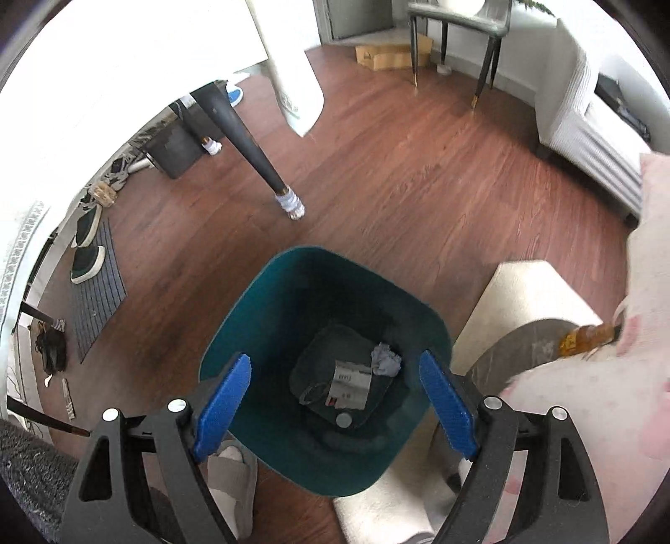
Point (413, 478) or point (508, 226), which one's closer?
point (413, 478)
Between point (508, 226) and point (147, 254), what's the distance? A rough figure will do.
1113 mm
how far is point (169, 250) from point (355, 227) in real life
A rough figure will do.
570 mm
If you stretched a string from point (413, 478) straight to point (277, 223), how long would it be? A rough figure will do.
682 mm
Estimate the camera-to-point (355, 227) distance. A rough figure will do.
624 mm
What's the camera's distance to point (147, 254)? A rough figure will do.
695 mm
